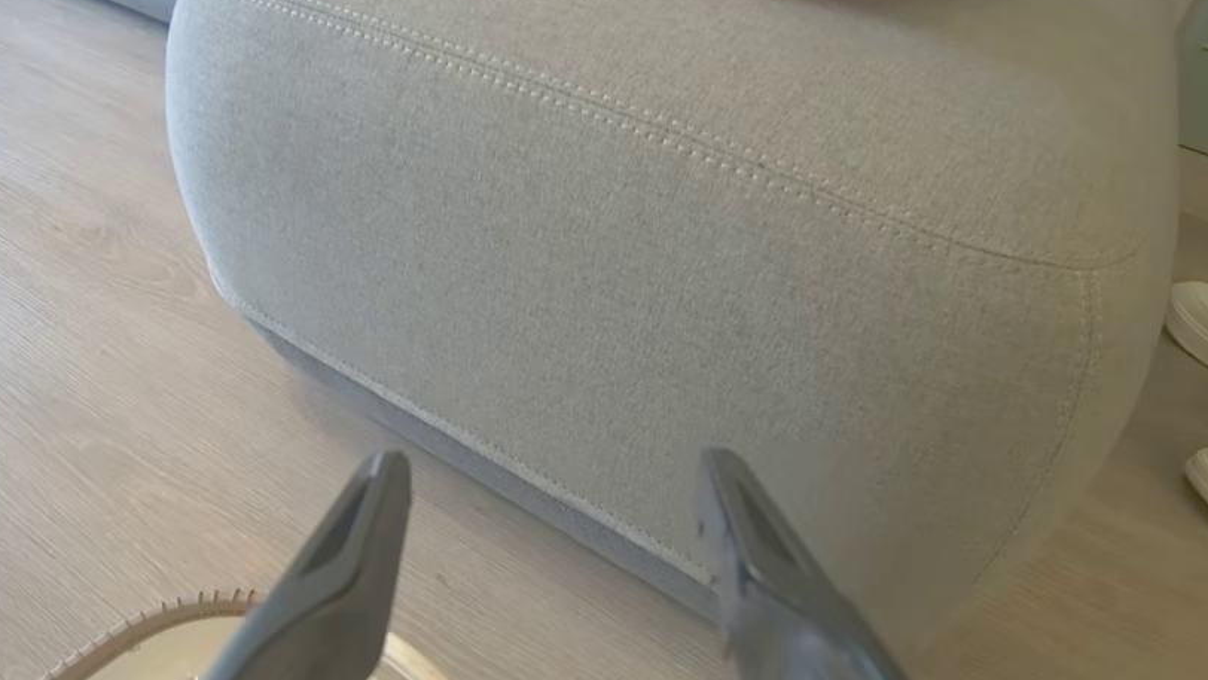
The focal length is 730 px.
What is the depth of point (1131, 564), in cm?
59.1
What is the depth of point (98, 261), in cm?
71.5
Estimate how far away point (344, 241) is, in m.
0.407
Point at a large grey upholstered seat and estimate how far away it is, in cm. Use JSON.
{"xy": [641, 215], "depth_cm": 30.6}
